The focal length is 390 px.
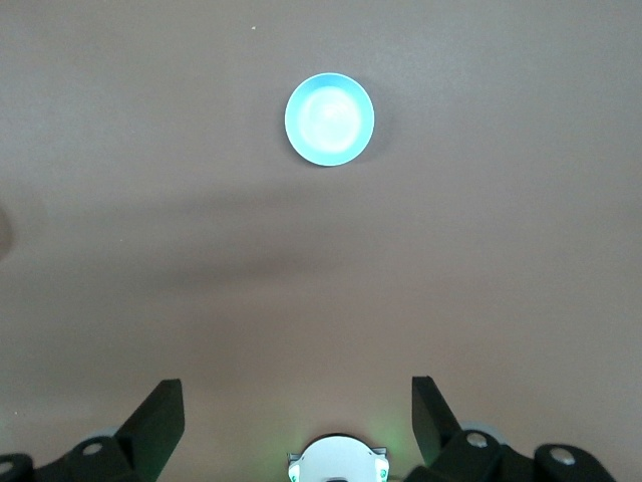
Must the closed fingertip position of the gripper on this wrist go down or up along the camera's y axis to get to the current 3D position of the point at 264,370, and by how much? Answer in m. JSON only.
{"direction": "down", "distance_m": 0.162}

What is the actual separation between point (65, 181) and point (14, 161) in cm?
8.0

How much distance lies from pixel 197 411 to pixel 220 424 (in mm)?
49

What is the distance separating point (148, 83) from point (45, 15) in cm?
15.8

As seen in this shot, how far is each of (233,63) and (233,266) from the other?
300mm

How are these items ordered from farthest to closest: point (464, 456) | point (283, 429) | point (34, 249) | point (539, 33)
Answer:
point (283, 429) → point (34, 249) → point (539, 33) → point (464, 456)

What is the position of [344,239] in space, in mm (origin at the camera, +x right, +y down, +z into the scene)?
(33, -5, 606)

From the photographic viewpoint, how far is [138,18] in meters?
0.526

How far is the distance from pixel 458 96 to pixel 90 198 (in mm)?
571

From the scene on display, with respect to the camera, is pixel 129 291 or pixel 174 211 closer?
pixel 174 211

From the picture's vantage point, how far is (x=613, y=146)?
0.556 metres

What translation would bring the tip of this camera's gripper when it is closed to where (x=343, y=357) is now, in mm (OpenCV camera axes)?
(45, 137, 500)

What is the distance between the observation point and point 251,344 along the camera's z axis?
0.660 m

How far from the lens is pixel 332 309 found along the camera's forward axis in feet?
2.097

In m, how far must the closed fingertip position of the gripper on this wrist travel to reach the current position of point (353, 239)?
0.450

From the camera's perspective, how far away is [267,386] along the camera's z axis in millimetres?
683

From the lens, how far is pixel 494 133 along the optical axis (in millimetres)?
556

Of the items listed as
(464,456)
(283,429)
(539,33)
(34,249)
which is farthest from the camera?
(283,429)

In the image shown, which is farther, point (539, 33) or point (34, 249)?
point (34, 249)

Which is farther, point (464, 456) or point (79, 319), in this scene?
point (79, 319)

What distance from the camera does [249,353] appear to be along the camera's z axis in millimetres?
665

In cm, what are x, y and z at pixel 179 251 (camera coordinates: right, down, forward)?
(-23.0, 1.4, 61.8)

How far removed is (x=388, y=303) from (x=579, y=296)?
1.012 feet

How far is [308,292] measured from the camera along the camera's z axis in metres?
0.632

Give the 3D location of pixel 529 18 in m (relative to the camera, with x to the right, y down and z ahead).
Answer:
(0.275, -0.299, 0.514)

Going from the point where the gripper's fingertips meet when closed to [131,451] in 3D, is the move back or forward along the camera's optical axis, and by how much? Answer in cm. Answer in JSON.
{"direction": "back", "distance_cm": 5.1}

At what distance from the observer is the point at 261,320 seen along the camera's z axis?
648mm
